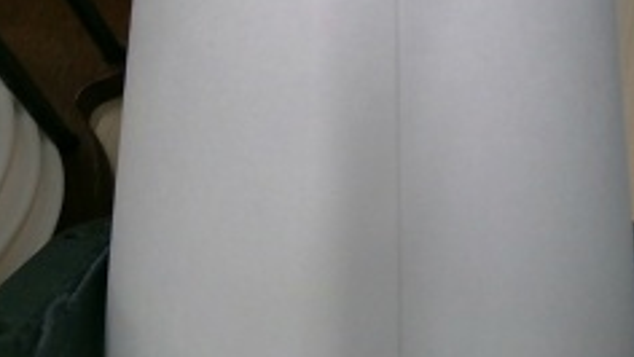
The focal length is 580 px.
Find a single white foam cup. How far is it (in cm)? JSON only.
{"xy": [374, 210], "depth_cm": 5.8}
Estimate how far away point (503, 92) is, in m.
0.060
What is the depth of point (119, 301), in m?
0.070
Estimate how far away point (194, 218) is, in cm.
6.2
